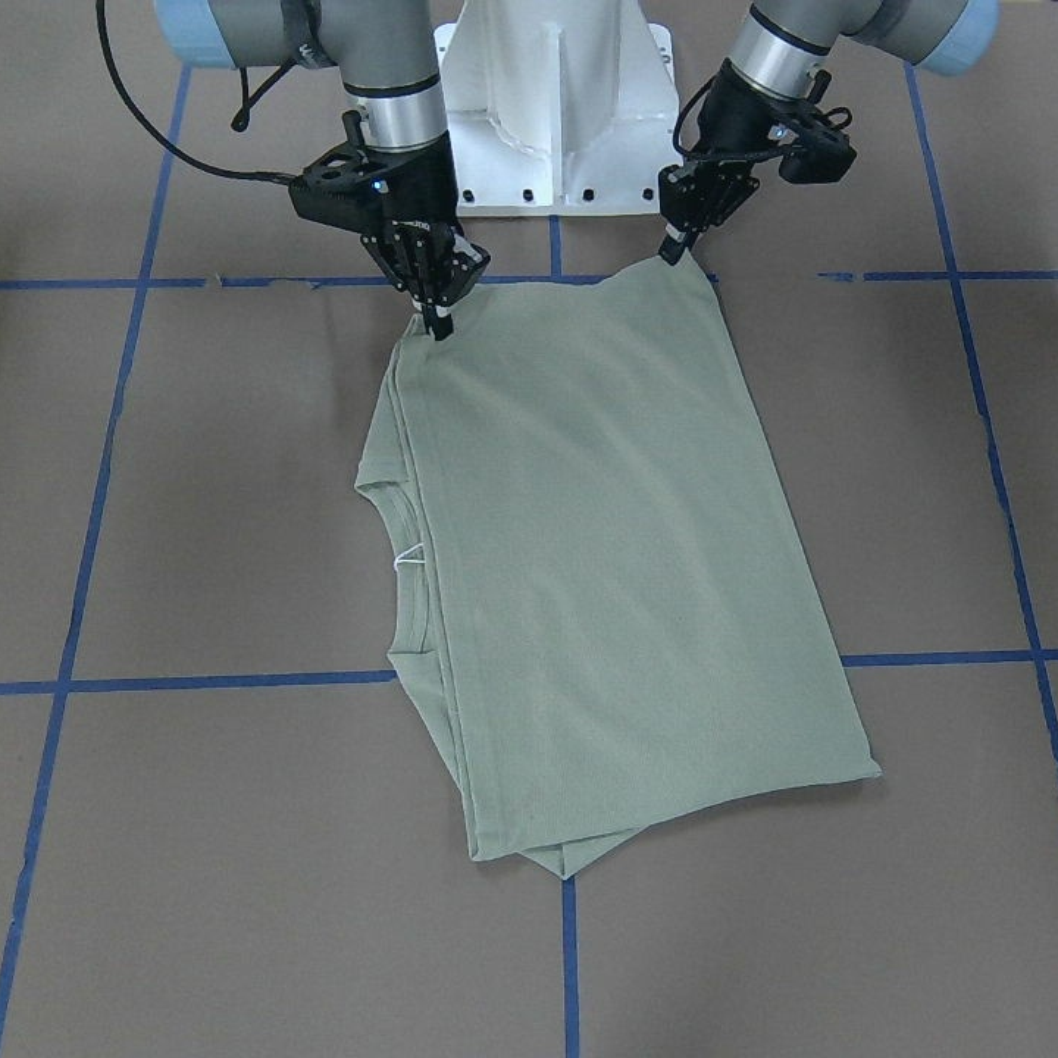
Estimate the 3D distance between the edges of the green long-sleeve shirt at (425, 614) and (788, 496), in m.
0.331
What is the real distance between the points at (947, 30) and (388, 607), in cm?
65.7
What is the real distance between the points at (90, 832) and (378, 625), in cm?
26.0
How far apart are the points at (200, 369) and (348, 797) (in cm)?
42.5
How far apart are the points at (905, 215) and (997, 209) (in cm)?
9.7
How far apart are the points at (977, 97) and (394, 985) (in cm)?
106.2
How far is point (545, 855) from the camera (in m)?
0.766
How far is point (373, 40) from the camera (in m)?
0.734
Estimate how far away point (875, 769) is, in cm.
79.9
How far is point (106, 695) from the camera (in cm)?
81.0
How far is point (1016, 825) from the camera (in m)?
0.798
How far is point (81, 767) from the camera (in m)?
0.783
